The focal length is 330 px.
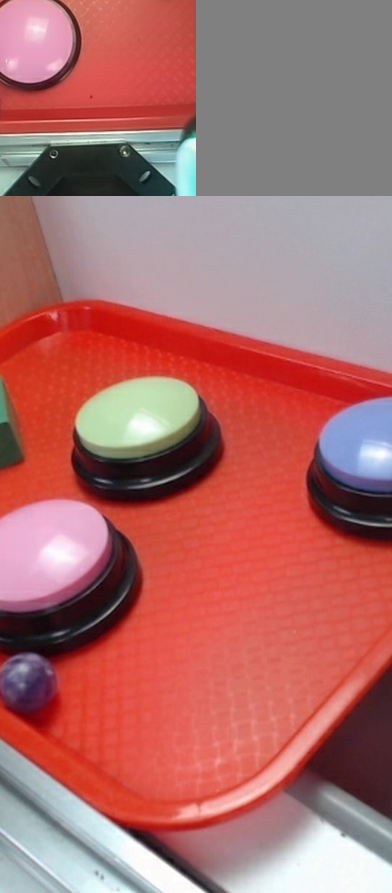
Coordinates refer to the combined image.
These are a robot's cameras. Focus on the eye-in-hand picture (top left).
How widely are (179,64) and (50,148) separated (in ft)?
0.460

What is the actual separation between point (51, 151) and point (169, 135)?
0.105m

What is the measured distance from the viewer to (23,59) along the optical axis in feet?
0.853

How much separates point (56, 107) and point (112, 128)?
5.4 centimetres

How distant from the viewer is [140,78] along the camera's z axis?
308mm

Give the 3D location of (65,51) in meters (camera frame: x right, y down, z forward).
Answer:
(-0.026, -0.037, 0.265)

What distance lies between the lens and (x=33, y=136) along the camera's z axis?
28.9cm

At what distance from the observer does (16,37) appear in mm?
257

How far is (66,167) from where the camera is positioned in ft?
0.921

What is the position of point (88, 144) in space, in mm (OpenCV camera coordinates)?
(-8, 40, 291)

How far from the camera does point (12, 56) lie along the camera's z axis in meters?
0.259

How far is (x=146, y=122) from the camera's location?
298 millimetres

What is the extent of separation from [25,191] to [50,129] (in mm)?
54

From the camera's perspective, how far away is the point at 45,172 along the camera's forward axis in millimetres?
278

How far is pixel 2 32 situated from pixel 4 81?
0.161 feet

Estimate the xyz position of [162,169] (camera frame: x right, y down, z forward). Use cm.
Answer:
(5.7, 6.4, 31.0)

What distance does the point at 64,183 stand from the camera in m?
0.268
